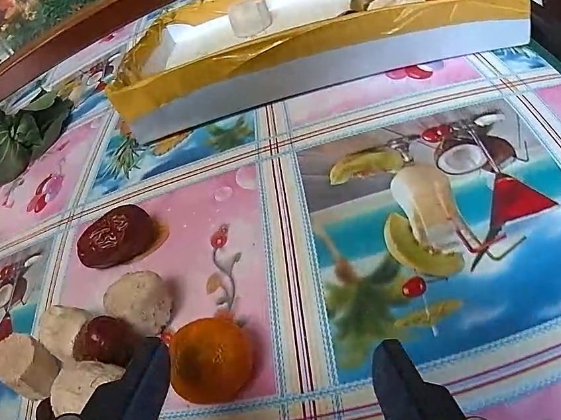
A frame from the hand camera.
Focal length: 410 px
gripper aperture needed for the big flat dark red date, in millimeters? Number only.
28
distance the gold-rimmed white box seen at (322, 47) and the big flat dark red date seen at (113, 236)
Give it in millimeters. Number only.
158
what depth is the big flat dark red date at
Give it in millimeters. Number only.
196
Depth reading at the gold-rimmed white box, in millimeters? Number only.
220
